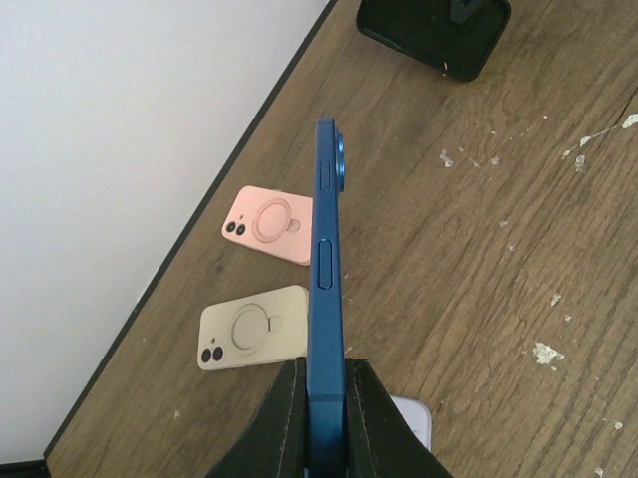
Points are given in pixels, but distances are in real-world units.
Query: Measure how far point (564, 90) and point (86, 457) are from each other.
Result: 0.704m
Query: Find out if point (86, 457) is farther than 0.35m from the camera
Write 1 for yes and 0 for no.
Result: 1
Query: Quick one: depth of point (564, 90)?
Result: 0.349m
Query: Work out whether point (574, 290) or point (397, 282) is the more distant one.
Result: point (397, 282)
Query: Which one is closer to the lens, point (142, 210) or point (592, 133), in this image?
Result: point (592, 133)
